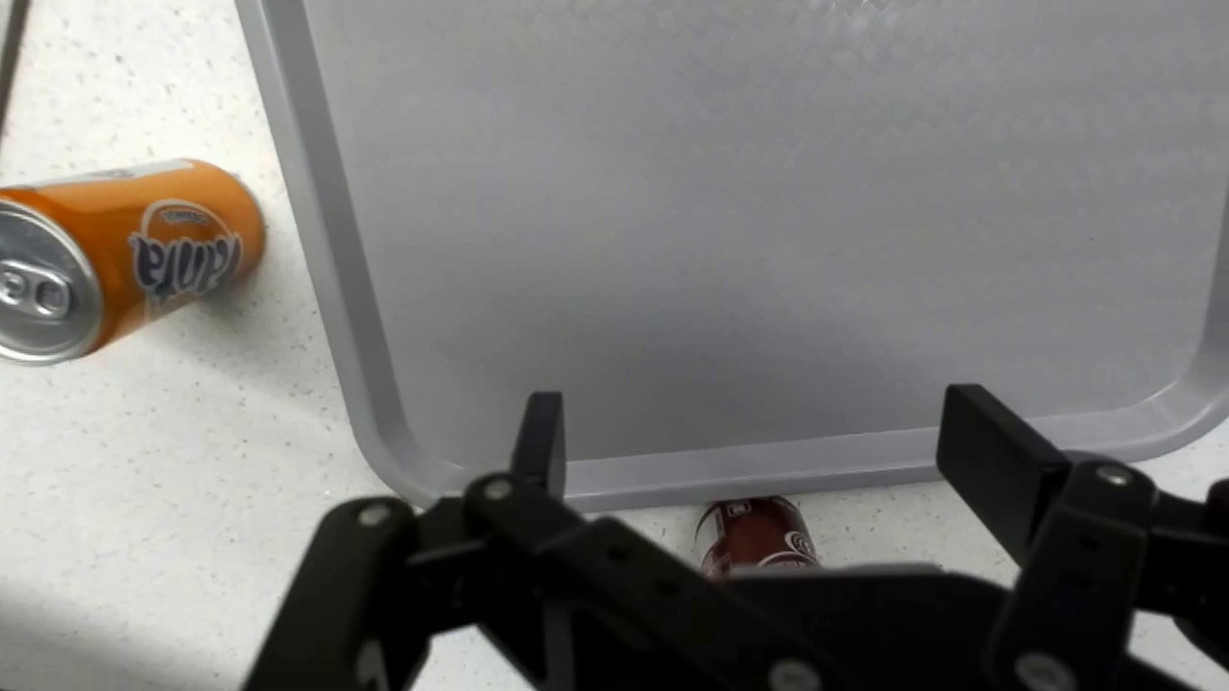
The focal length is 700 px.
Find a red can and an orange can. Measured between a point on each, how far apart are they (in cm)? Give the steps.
Red can: pixel (753, 536), depth ≈ 31.7 cm
Orange can: pixel (126, 238), depth ≈ 22.9 cm
Gap in the image plane ≈ 25.3 cm
Depth gap = 31.7 - 22.9 = 8.8 cm
Total distance = √(gap in the image plane² + depth gap²) = √(25.3² + 8.8²) = 26.8 cm
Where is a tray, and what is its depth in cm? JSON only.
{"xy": [740, 217], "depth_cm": 30.6}
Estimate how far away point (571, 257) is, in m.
0.313
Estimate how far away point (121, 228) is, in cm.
22.9
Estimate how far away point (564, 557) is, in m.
0.090
